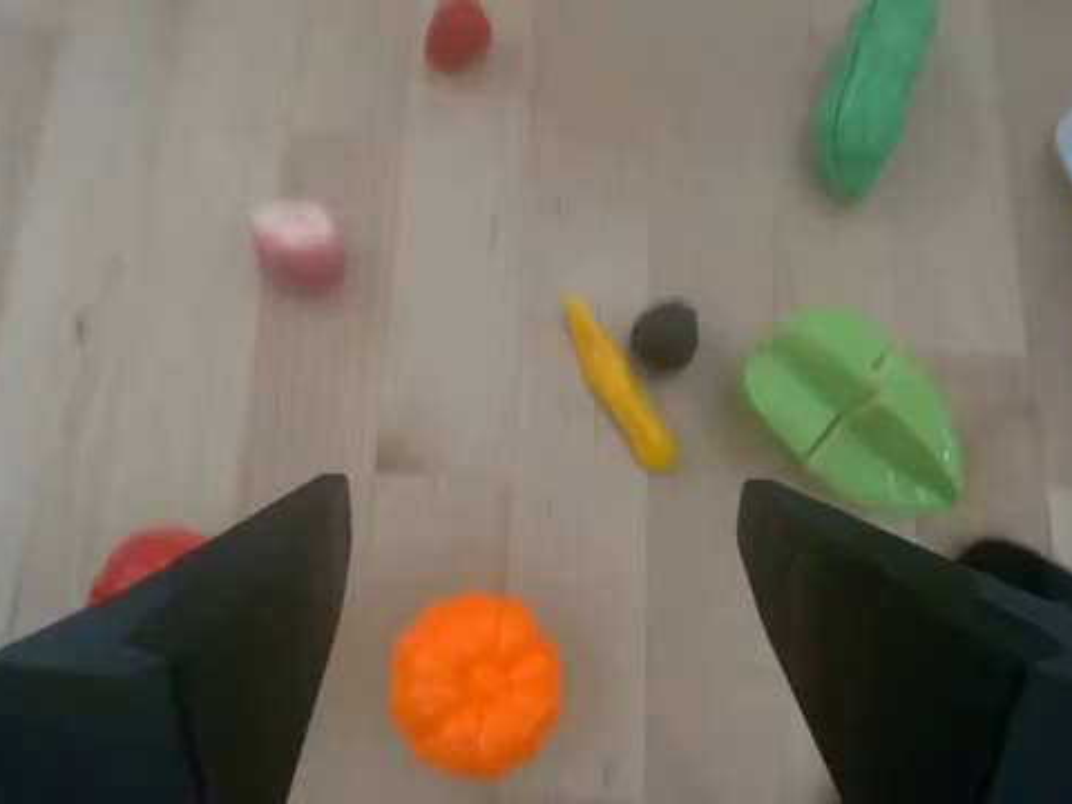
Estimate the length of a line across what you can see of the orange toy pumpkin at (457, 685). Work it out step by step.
Physical size ≈ 4.7 cm
Edges: (394, 685), (559, 685)
Size in the image = 559 − 394 = 165 px
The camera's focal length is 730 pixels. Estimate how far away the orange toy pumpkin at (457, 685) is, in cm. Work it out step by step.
Distance = focal length × physical size / size in the image = 730 × 4.7 / 165 = 20.8 cm
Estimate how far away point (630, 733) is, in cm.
23.3
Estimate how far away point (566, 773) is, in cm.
23.0
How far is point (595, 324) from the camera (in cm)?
25.7
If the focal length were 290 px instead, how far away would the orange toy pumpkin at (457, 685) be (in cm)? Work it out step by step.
Distance = focal length × physical size / size in the image = 290 × 4.7 / 165 = 8.3 cm
